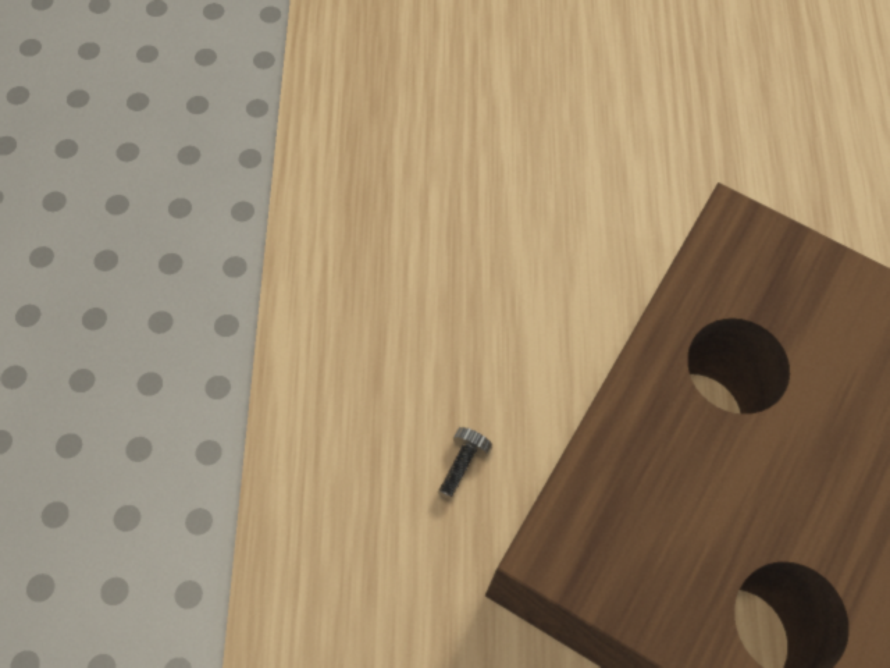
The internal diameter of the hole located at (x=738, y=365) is 3 cm.
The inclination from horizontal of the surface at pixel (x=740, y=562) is 0°.
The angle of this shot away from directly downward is 24°.
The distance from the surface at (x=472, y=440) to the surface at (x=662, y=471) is 6 cm.
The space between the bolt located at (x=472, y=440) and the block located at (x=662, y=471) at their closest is 2 cm.
